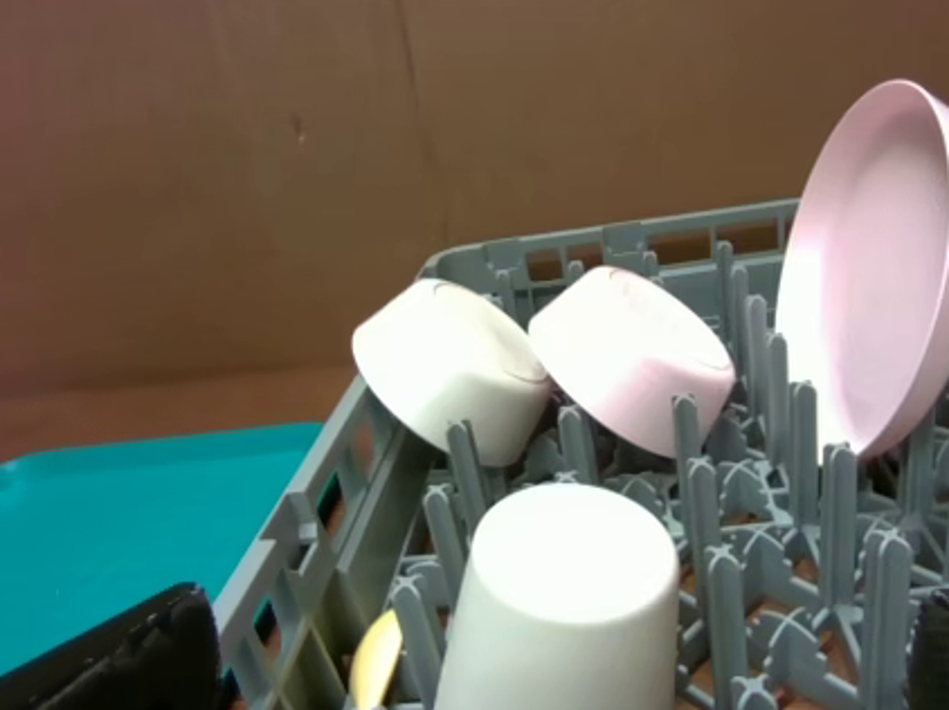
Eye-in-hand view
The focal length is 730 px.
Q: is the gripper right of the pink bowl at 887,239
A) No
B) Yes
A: A
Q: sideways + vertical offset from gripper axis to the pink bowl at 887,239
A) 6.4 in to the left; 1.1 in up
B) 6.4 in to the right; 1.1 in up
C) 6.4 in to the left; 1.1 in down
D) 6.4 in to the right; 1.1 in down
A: D
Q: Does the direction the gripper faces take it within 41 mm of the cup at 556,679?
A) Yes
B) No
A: B
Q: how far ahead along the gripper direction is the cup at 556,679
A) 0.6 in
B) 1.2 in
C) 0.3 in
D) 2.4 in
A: D
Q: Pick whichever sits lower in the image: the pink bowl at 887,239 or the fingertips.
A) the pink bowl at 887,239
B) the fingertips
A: B
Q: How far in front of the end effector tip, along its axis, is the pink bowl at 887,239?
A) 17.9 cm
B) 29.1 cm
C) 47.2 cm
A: B
